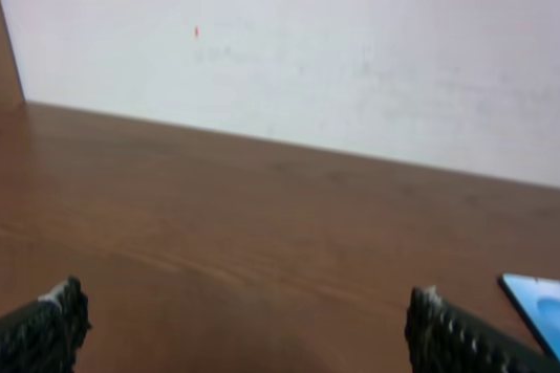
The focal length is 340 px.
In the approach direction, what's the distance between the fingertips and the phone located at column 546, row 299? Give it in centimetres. Approximately 18.2 cm
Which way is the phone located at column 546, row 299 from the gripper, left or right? Right
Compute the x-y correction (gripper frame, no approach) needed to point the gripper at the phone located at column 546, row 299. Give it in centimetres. 29.4 cm to the right, 17.3 cm down
